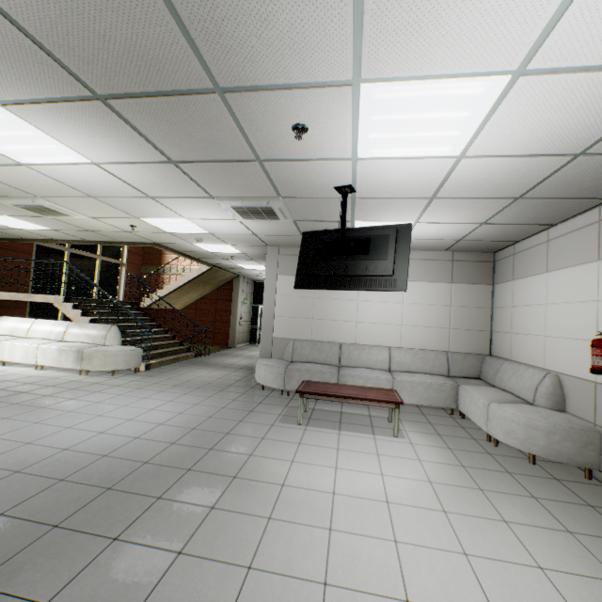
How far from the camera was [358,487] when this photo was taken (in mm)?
3016

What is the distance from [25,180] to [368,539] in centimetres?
588

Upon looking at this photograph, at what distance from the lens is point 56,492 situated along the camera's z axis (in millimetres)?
2623

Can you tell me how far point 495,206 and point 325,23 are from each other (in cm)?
339

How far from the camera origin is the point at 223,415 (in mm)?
4812

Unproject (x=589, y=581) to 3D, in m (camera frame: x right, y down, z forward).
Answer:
(1.97, 1.92, 2.06)

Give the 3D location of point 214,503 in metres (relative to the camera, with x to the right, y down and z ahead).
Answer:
(-0.75, 1.76, 2.62)

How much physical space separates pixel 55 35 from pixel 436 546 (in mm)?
4342

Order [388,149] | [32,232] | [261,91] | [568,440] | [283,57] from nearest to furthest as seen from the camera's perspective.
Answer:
[283,57] → [261,91] → [388,149] → [568,440] → [32,232]

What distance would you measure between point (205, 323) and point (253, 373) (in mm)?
6551

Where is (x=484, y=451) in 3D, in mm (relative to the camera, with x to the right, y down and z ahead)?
(2496, 2049, 4086)

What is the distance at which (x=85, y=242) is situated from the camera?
8.15 meters

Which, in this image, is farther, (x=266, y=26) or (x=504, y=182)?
(x=504, y=182)

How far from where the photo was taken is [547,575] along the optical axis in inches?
82.4

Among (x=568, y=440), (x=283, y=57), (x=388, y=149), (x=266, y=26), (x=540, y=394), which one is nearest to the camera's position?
(x=266, y=26)

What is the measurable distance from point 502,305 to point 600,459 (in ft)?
10.2

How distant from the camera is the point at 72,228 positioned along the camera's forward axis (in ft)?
22.4

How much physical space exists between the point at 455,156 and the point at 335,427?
3867 mm

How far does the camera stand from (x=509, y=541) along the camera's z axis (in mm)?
2400

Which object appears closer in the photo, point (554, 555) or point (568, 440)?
point (554, 555)

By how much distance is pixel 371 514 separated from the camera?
261 cm

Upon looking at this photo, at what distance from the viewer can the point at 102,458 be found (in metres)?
3.24

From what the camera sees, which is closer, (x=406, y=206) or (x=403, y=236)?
(x=403, y=236)
